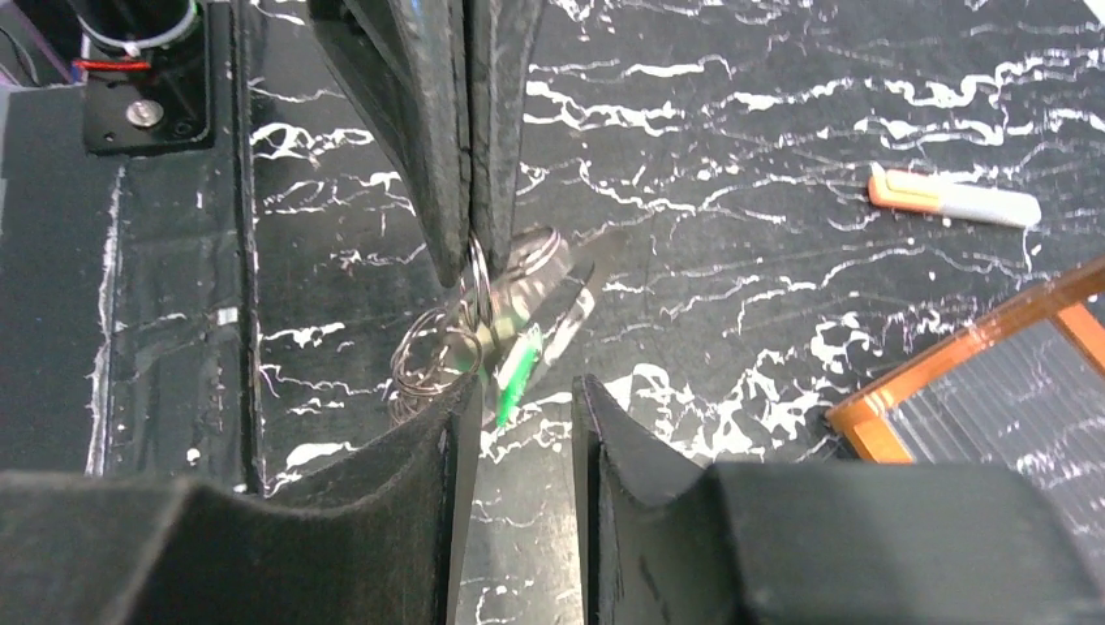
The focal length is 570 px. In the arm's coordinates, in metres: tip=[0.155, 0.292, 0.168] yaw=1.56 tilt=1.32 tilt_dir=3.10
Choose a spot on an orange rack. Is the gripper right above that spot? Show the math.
Orange rack: at (865, 414)
Going straight down, the gripper lands at: (505, 481)
Error right in the picture ≈ 0.180 m
Error up in the picture ≈ 0.027 m
Picture right, in the arm's axes = (cos(yaw), sin(yaw)) = (cos(1.56), sin(1.56)) = (0.011, 1.000)
Picture up, in the arm's axes = (-sin(yaw), cos(yaw)) = (-1.000, 0.011)
Move = error right · picture right + error up · picture up = 0.180 · (0.011, 1.000) + 0.027 · (-1.000, 0.011) = (-0.025, 0.180) m
New position = tip + move = (0.155, 0.292) + (-0.025, 0.180) = (0.130, 0.472) m
Distance to move = √((-0.025)² + 0.180²) = 0.182 m
Lined up (within 0.02 m)? 0.182 ≥ 0.02, so no
